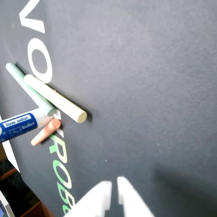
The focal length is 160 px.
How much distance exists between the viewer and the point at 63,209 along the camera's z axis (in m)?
0.237

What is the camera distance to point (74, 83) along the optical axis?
11.8 cm

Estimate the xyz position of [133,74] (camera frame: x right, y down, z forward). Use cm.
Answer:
(1.3, -1.8, 8.3)

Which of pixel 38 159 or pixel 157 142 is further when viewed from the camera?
pixel 38 159

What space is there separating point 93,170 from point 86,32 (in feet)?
0.365

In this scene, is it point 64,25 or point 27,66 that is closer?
point 64,25

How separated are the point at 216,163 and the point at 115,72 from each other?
67 millimetres

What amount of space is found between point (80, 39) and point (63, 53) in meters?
0.021

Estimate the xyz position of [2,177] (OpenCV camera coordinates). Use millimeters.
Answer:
(-978, 634, 1427)

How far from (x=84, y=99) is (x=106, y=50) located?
42mm

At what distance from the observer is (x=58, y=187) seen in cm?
21.9

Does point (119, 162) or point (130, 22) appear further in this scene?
point (119, 162)

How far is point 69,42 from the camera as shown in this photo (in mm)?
107

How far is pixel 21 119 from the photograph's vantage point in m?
0.139

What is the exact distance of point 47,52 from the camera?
0.418 feet

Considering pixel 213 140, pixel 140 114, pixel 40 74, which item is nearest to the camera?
pixel 213 140

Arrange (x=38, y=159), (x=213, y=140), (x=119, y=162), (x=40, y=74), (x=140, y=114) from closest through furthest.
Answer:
(x=213, y=140), (x=140, y=114), (x=119, y=162), (x=40, y=74), (x=38, y=159)

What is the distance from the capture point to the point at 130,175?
0.111 meters

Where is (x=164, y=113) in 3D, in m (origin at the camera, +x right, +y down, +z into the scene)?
(0.028, 0.003, 0.079)

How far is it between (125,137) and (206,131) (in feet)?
0.153

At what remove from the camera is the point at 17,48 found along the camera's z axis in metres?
0.160

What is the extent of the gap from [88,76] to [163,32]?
0.178ft

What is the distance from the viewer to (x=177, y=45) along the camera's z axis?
65 mm
